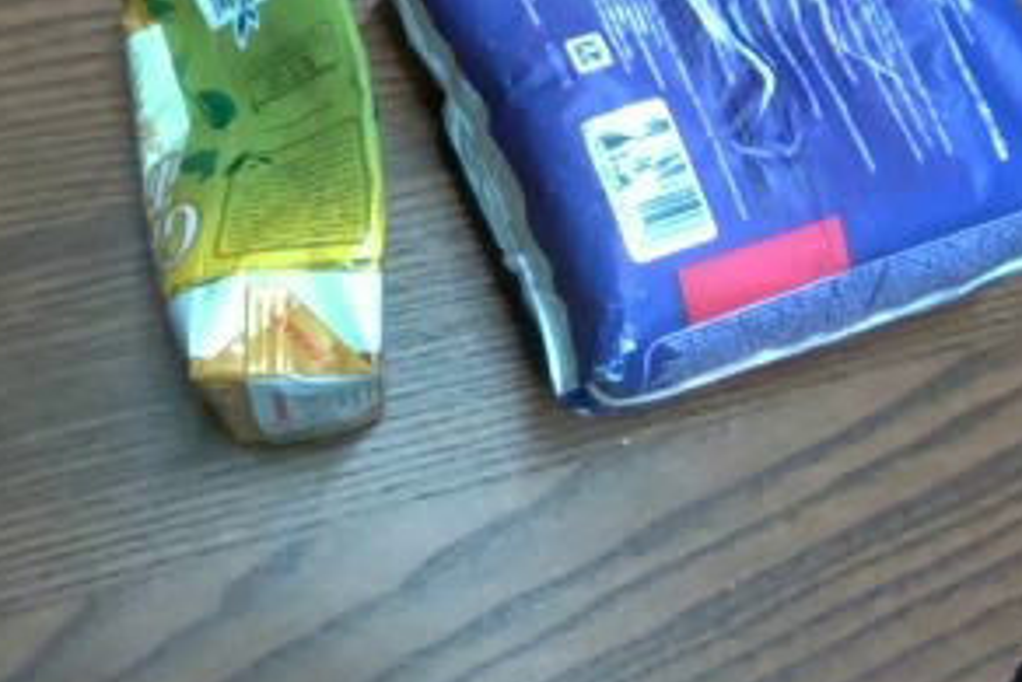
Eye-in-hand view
> When carrying the green packet @ (250, 75) past obstacles, does the arm need more clearance than with the white barcode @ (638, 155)?
yes
> Would a computed width ratio of the green packet @ (250, 75) over the white barcode above one be a mistake?
no
> If a divider is placed between the green packet @ (250, 75) and the white barcode, on which side of it in the image does the white barcode end up, left or right?
right
> If the photo were rotated 180 degrees, would the green packet @ (250, 75) be to the left or right of the white barcode?
right
